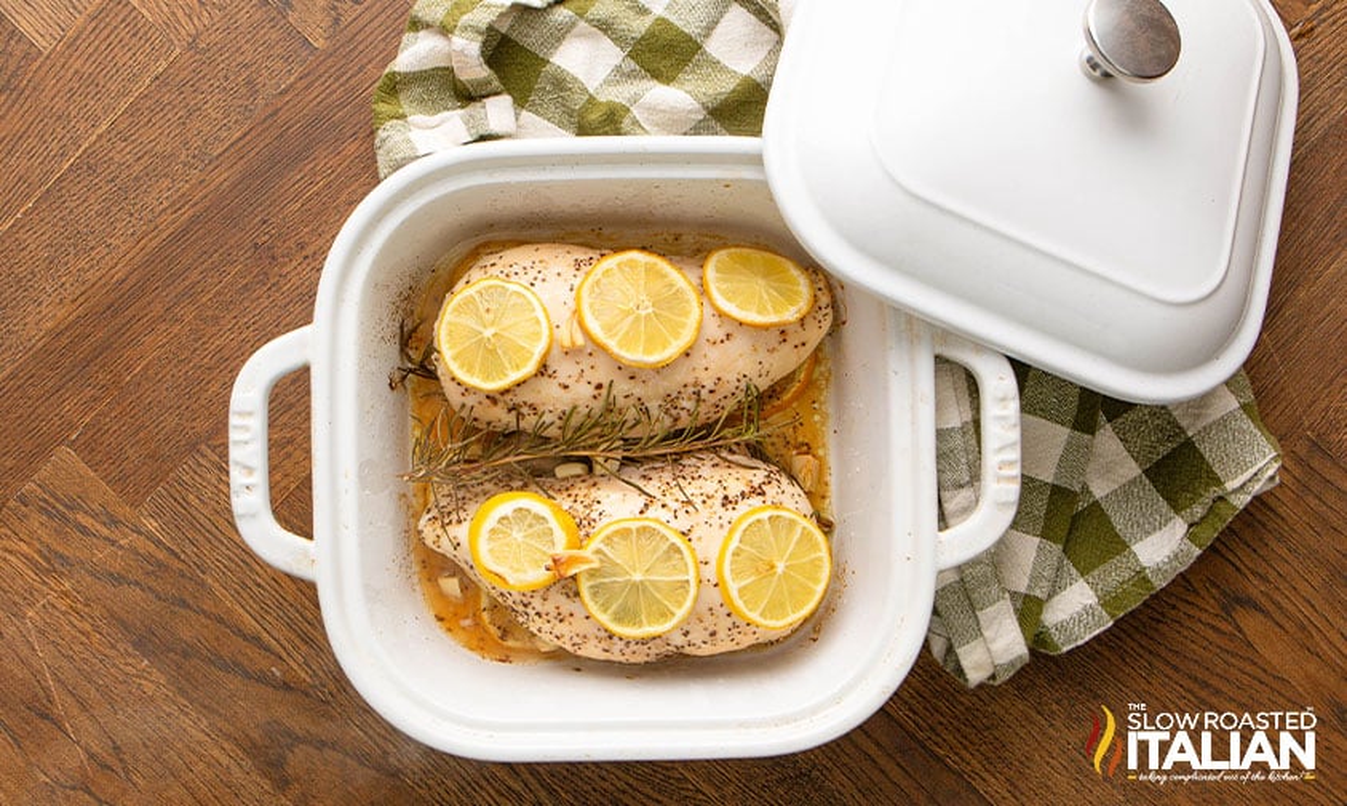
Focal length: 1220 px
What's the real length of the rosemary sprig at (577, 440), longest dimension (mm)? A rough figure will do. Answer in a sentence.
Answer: The longest visible dimension of the rosemary sprig at (577, 440) is 167 millimetres.
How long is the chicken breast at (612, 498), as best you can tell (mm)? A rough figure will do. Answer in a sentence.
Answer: The longest side of the chicken breast at (612, 498) is approximately 167 millimetres.
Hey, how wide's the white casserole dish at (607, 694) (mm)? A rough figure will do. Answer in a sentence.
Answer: The width of the white casserole dish at (607, 694) is 317 millimetres.
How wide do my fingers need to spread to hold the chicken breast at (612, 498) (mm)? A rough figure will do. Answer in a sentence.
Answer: To fit around the chicken breast at (612, 498), the fingers should spread 84 millimetres.
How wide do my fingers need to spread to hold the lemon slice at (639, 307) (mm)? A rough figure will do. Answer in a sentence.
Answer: The true width of the lemon slice at (639, 307) is 54 millimetres.
